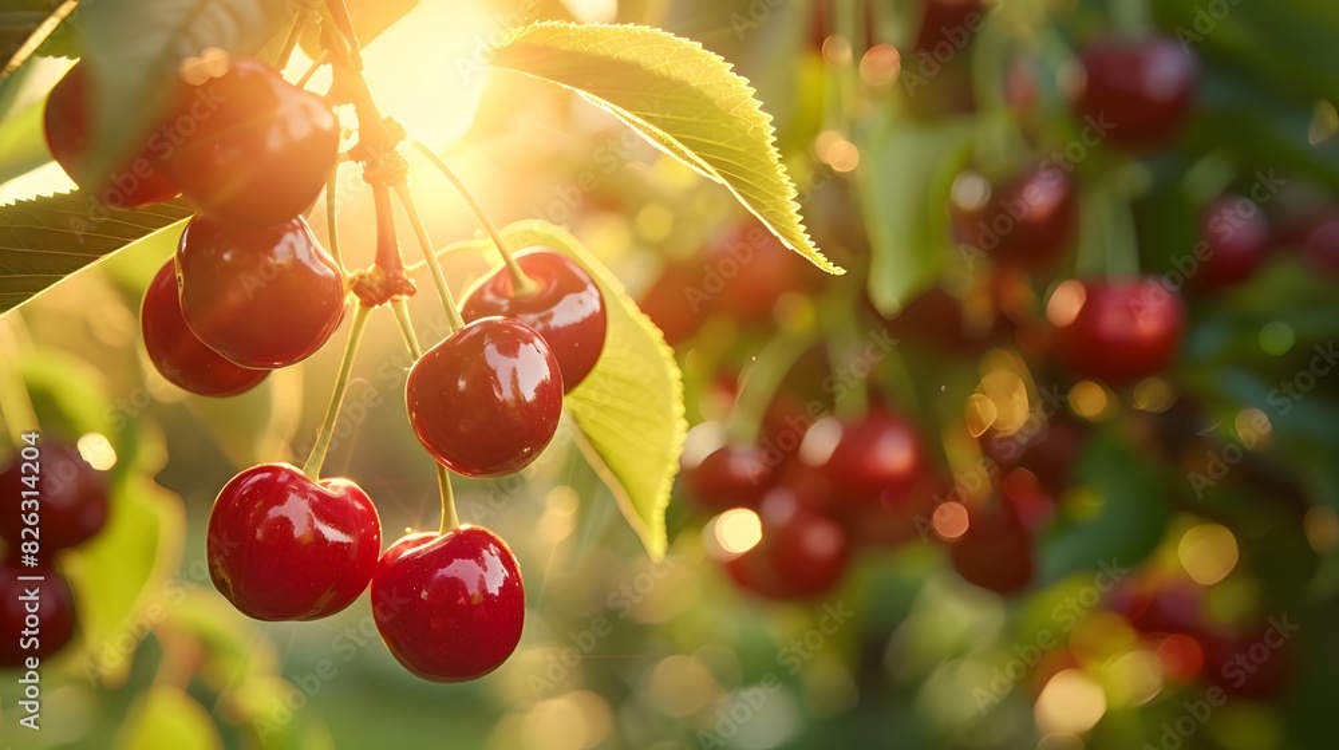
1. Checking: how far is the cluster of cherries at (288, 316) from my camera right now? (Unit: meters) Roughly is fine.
0.24 meters.
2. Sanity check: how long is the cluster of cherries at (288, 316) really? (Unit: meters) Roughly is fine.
0.10 meters.
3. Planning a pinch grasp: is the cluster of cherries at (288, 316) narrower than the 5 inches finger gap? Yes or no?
Yes.
